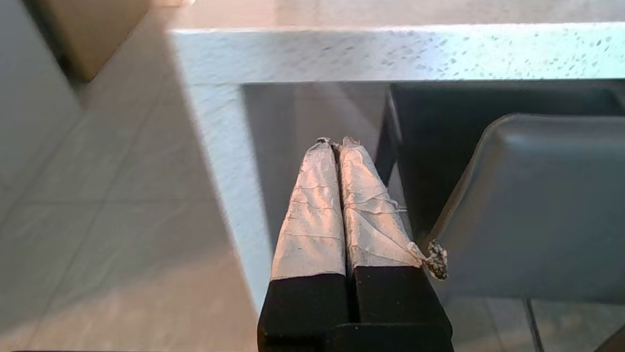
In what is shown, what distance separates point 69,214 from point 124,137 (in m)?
0.428

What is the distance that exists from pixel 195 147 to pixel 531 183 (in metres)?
1.372

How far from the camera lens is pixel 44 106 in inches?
55.62

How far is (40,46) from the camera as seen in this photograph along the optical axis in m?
1.395

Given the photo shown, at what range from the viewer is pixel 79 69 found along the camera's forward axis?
180.3 cm

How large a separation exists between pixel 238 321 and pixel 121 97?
4.406 ft

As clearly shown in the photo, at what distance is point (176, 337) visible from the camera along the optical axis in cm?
94.4

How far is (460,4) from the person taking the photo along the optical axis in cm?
25.2

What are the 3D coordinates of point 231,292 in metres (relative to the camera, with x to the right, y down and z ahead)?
(-0.238, 0.341, 1.038)

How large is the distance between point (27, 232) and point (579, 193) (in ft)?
4.923

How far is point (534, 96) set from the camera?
0.662 metres

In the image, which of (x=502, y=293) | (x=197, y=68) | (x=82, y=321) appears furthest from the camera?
(x=82, y=321)

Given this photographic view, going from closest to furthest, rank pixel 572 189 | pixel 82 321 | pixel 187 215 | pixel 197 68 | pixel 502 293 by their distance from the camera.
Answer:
pixel 197 68, pixel 572 189, pixel 502 293, pixel 82 321, pixel 187 215

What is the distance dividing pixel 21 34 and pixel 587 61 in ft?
5.705

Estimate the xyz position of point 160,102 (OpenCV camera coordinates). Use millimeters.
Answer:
(-749, -364, 1717)

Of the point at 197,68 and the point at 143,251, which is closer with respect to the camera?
the point at 197,68

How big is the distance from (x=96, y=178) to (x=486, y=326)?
1429 millimetres

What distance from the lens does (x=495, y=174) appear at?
0.934 feet

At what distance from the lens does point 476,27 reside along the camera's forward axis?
0.227m

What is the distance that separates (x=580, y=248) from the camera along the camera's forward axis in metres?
0.345

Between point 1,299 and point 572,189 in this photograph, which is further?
point 1,299

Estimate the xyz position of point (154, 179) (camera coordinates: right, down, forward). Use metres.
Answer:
(-0.613, 0.013, 1.356)

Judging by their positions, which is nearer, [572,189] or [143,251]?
[572,189]
